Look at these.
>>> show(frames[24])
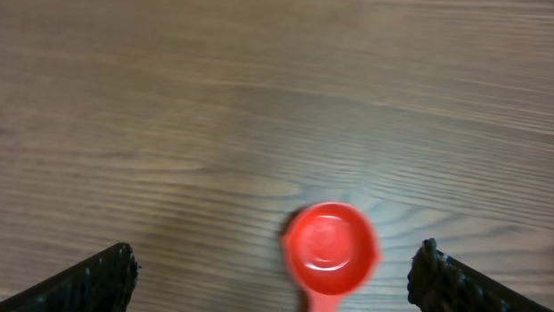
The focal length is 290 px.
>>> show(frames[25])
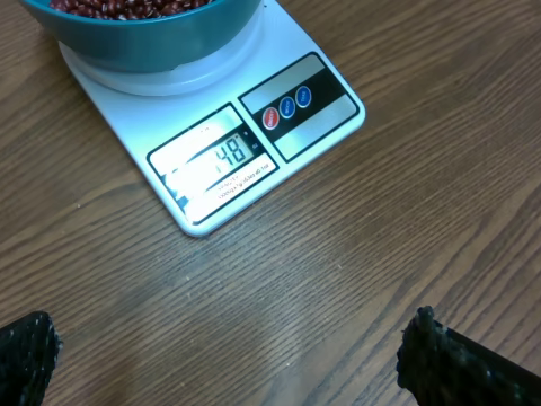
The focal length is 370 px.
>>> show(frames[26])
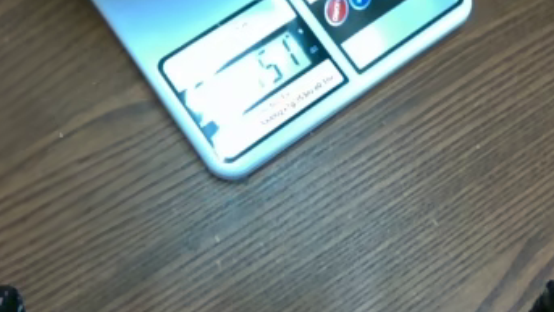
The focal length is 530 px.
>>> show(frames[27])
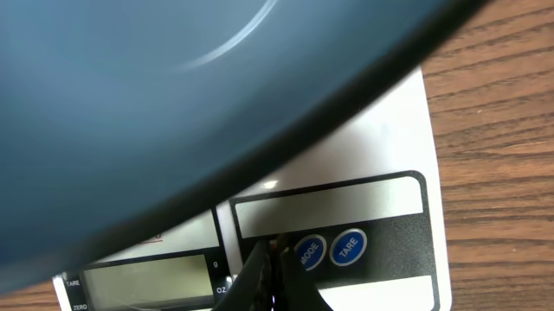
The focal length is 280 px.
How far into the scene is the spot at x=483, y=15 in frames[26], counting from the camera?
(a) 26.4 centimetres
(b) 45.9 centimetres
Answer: (a)
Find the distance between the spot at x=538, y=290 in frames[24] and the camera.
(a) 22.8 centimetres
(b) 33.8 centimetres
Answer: (a)
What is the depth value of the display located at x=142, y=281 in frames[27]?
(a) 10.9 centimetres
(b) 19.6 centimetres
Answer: (a)
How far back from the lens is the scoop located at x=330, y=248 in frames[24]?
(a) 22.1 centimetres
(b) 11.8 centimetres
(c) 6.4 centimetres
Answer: (a)
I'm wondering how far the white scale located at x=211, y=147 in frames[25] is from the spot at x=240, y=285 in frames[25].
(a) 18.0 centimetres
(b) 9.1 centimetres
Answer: (b)
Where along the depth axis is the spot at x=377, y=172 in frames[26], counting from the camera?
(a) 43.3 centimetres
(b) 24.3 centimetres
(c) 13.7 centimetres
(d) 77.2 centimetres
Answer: (b)
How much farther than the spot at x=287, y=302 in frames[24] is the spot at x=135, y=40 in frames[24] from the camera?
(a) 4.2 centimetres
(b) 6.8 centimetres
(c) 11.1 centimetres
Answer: (b)
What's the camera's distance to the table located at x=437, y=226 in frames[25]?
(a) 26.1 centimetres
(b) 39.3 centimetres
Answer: (a)
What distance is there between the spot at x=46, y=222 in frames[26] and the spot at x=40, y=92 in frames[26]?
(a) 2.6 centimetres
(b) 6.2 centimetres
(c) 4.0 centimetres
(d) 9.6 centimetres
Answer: (b)
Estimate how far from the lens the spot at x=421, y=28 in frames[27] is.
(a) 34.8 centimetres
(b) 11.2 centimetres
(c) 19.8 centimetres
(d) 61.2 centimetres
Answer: (b)
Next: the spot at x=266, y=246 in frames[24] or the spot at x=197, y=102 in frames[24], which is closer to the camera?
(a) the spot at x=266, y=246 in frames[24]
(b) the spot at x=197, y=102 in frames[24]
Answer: (a)
